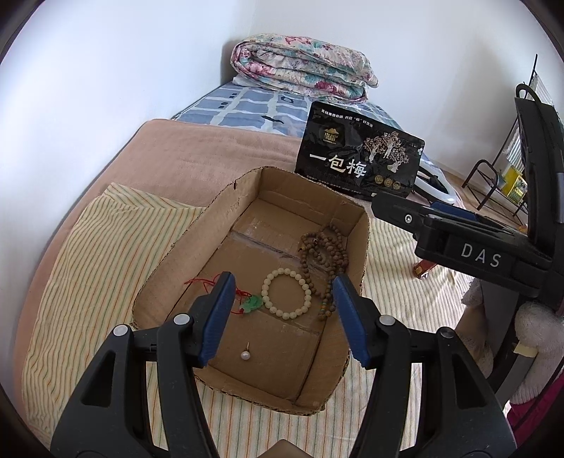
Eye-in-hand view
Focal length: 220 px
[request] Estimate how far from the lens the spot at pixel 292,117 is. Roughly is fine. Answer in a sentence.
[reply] In this image, the depth of the spot at pixel 292,117 is roughly 661 millimetres.
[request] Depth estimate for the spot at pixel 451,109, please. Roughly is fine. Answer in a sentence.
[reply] From where the picture was taken, the spot at pixel 451,109 is about 1224 millimetres away.
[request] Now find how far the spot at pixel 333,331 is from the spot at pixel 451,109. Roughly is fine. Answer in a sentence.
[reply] The spot at pixel 333,331 lies at a distance from the spot at pixel 451,109 of about 2024 millimetres.
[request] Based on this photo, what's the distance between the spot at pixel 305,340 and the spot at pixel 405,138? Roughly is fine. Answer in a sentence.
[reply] The spot at pixel 305,340 and the spot at pixel 405,138 are 372 millimetres apart.
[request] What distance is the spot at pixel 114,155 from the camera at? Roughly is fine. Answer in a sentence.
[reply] The z-distance from the camera to the spot at pixel 114,155 is 355 millimetres.
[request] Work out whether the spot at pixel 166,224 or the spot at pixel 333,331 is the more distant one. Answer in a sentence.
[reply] From the camera's viewpoint, the farther of the spot at pixel 166,224 and the spot at pixel 333,331 is the spot at pixel 166,224.
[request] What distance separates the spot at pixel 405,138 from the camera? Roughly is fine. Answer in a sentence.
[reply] The spot at pixel 405,138 sits 336 millimetres from the camera.
